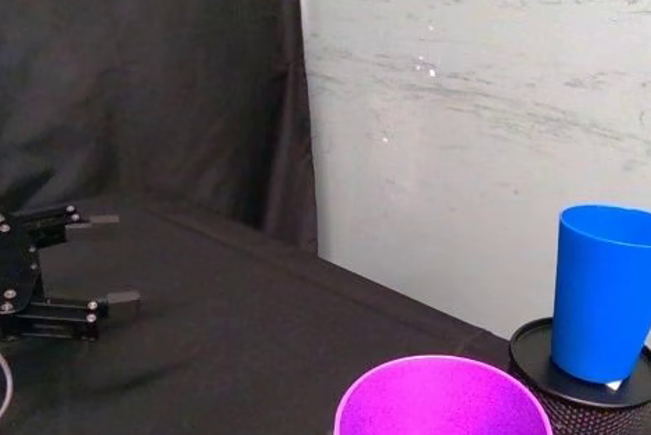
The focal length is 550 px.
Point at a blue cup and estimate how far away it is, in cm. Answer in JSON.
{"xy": [621, 255], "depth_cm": 24.7}
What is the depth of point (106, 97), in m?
0.744
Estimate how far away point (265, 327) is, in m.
0.495
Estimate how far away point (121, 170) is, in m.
0.791
